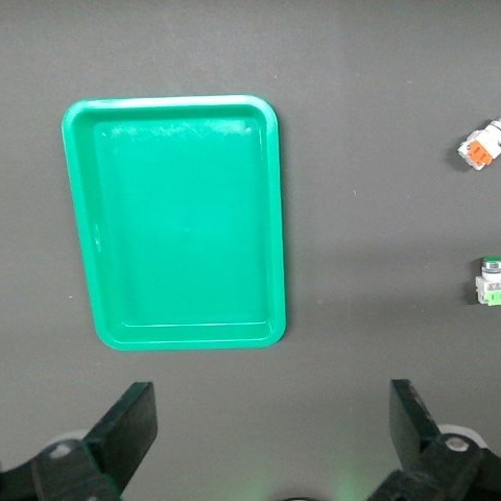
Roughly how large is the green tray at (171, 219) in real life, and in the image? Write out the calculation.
Physical size ≈ 33.2 cm
Edge pixels: (169, 98), (179, 349)
Size in pixels = √((179 − 169)² + (349 − 98)²) = 251 px
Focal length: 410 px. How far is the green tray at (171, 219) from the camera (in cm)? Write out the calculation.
Depth = focal length × physical size ÷ size in pixels = 410 × 33.2 ÷ 251 = 54.2 cm
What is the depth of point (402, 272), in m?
0.567
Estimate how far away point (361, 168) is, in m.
0.530
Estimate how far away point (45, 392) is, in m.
0.616
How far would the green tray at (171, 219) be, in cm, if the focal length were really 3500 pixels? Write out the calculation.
Depth = focal length × physical size ÷ size in pixels = 3500 × 33.2 ÷ 251 = 462.9 cm
